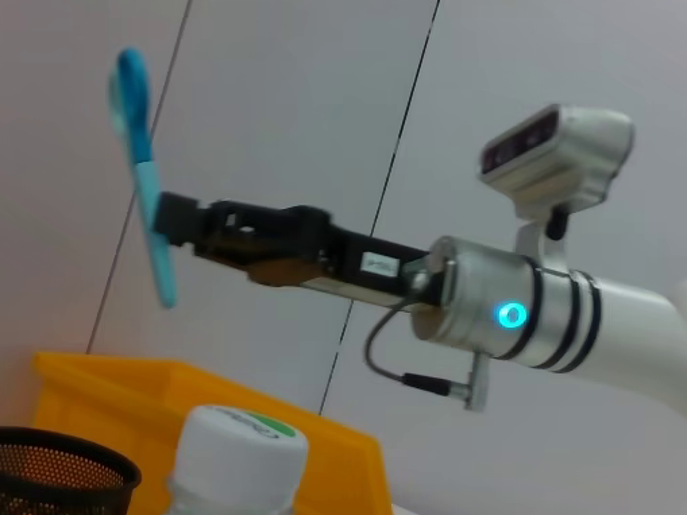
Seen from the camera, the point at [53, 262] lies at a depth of 21 in.
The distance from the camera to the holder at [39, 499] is 13 in.
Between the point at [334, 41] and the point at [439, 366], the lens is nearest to the point at [334, 41].
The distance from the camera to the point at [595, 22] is 35 in.
